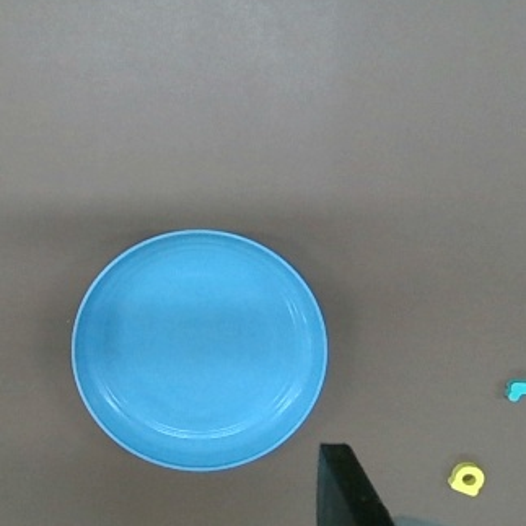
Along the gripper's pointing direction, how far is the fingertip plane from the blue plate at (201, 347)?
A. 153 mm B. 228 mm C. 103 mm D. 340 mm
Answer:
D
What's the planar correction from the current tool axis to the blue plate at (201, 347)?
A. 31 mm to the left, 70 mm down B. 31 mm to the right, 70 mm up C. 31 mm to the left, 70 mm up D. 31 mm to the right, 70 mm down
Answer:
D
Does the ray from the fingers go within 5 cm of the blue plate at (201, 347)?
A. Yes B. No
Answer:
B
